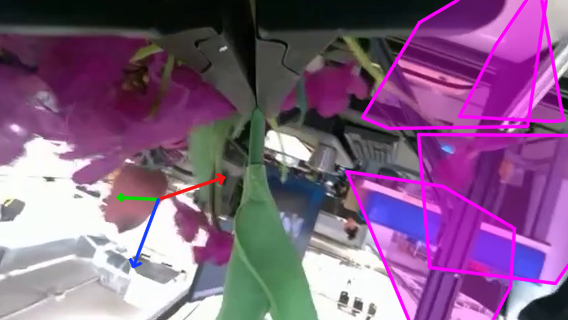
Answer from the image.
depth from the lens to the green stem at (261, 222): 0.10 meters.
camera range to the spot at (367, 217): 2.16 meters.
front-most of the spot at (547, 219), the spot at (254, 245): The spot at (254, 245).
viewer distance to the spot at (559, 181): 2.19 meters.
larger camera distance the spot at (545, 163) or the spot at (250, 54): The spot at (545, 163).
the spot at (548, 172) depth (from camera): 2.26 meters.
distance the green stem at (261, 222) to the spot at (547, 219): 2.71 meters.
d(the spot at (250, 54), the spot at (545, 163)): 3.11 meters.
